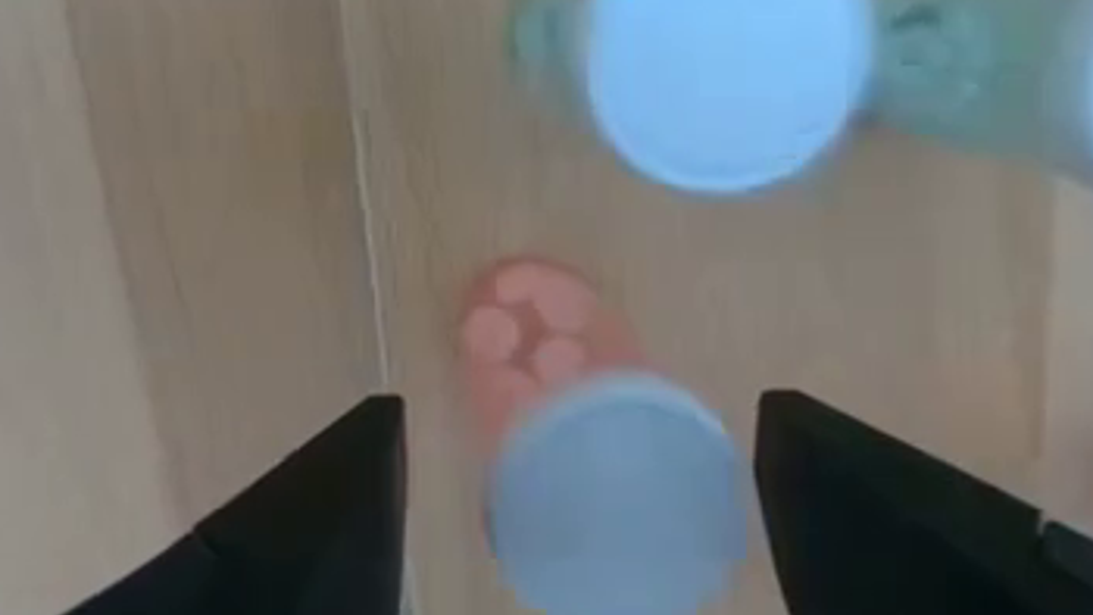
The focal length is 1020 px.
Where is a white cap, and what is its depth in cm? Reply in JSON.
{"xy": [729, 1], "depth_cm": 8.6}
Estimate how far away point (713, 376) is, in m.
0.16
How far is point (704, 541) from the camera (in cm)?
9.5
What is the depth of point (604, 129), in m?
0.09
